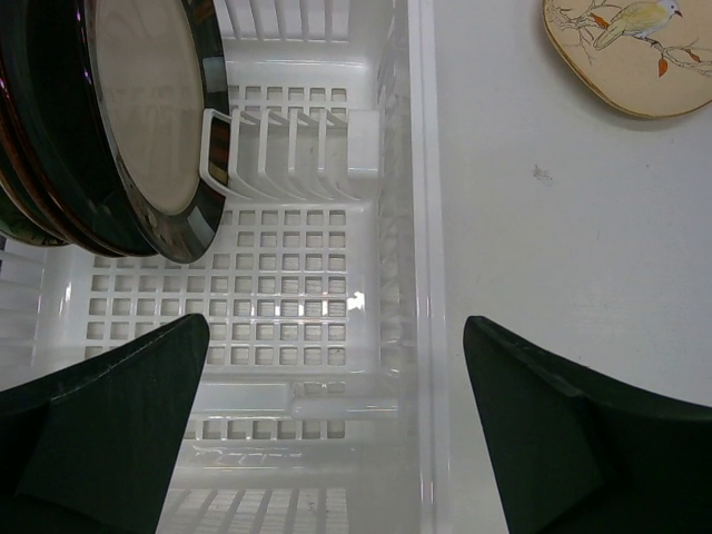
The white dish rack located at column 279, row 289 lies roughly 0.225 metres from the fingertips.
